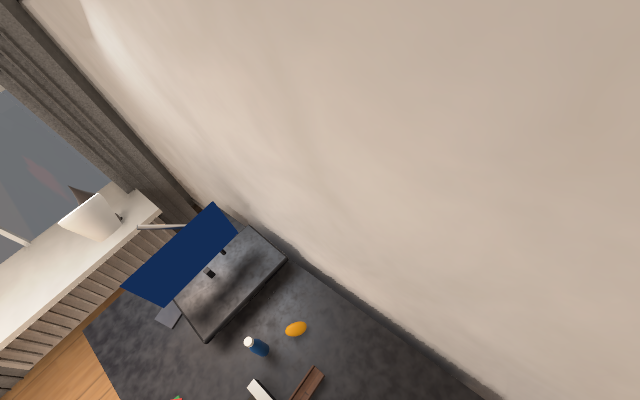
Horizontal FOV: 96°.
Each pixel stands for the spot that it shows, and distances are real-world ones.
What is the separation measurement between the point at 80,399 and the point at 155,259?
175.0 centimetres

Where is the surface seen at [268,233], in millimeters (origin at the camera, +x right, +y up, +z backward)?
(-291, -189, -1627)

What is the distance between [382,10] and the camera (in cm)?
31.3

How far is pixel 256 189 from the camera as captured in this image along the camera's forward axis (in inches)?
44.82

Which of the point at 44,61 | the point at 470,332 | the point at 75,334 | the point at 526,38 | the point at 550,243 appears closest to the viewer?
the point at 526,38

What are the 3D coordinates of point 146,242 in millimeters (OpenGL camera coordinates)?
(-1433, -351, -2376)

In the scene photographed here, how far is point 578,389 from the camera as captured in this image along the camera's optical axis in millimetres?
634

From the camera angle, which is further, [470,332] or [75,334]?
[75,334]

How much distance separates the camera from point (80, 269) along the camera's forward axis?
5.942 ft

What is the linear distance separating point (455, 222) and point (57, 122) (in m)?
2.179

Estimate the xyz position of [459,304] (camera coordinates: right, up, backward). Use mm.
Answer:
(345, -258, -711)

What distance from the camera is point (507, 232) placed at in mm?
431

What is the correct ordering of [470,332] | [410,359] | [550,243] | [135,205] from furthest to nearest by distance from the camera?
1. [135,205]
2. [410,359]
3. [470,332]
4. [550,243]

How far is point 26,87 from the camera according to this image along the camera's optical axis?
1.522 meters

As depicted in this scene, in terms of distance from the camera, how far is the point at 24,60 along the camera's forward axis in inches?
58.12

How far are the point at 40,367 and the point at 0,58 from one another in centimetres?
214.4

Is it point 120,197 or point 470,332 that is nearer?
point 470,332

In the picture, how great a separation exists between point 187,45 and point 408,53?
54.8cm

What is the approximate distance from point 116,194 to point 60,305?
0.865 metres

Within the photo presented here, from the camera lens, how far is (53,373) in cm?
210.3

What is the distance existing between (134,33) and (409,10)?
834 mm

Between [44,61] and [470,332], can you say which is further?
[44,61]

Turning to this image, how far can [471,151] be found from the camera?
0.369 meters
